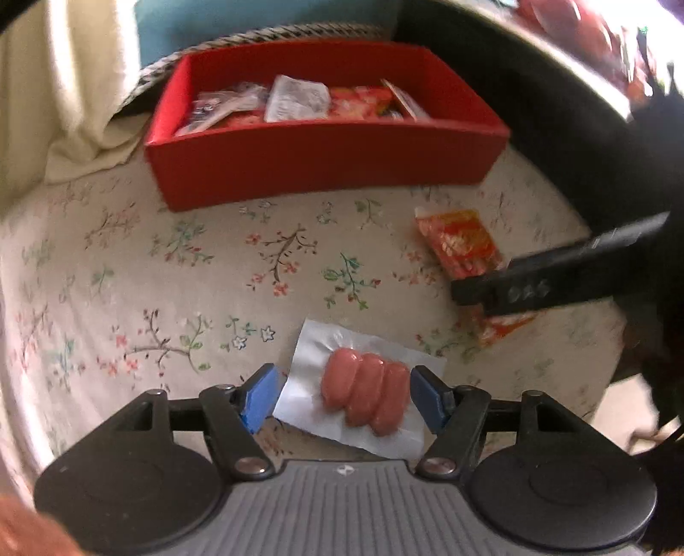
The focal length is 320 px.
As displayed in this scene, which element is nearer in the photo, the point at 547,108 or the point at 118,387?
the point at 118,387

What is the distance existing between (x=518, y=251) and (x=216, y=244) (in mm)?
258

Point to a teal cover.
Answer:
(256, 13)

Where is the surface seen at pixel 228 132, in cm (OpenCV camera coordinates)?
(-7.3, -10.3, 17.3)

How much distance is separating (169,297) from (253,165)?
0.108 meters

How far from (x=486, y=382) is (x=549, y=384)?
0.071m

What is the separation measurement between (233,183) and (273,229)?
0.154ft

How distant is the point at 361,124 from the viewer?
19.3 cm

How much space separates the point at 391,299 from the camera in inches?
8.66

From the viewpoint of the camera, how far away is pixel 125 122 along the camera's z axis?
24.8 cm

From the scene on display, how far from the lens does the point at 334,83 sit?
0.316 meters

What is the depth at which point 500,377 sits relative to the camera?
8.50 inches

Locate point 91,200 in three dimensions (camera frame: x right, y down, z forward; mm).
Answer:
(-233, -89, 216)

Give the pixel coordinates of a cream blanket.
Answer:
(64, 86)

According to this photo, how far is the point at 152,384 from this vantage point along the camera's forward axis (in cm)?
16.9

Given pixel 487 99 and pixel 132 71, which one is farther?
pixel 487 99

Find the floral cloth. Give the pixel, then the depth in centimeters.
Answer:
(170, 265), 20.3 centimeters

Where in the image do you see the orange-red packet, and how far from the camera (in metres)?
(457,243), 0.229 metres

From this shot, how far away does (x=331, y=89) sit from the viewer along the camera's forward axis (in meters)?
0.322

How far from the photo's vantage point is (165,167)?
0.179 m

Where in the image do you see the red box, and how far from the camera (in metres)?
(324,162), 0.219 metres

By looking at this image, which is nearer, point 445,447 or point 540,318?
point 445,447
